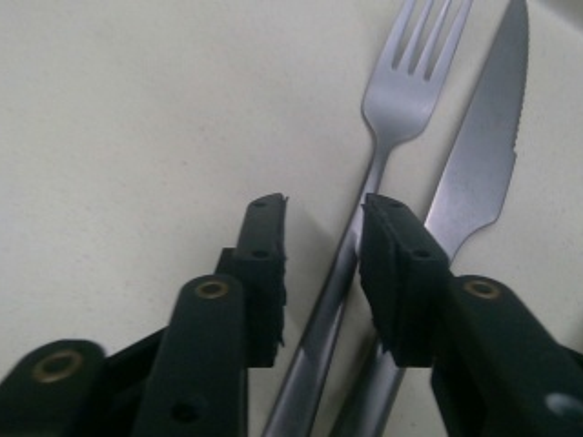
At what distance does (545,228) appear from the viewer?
0.12 m

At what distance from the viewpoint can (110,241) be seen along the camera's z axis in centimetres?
11.7

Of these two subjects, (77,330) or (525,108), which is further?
(525,108)

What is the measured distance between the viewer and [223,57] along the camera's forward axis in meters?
0.14

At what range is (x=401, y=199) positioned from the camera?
0.12 metres

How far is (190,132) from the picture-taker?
12.8 cm

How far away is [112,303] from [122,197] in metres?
0.03

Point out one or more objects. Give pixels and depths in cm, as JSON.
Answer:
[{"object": "fork", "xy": [381, 137], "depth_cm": 12.9}]

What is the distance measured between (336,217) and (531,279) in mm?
61

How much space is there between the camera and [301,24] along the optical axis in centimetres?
14.1

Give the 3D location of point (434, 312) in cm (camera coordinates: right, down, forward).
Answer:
(2.7, 1.8, 7.4)

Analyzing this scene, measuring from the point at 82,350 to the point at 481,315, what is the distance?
0.06 m

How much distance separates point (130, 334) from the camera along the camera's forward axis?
110 mm

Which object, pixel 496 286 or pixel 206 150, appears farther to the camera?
pixel 206 150

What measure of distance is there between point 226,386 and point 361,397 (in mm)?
65

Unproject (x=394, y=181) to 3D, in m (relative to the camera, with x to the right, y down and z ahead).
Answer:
(0.033, -0.012, 0.126)

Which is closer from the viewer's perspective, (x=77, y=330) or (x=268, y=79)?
(x=77, y=330)

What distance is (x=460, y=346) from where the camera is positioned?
0.06 meters
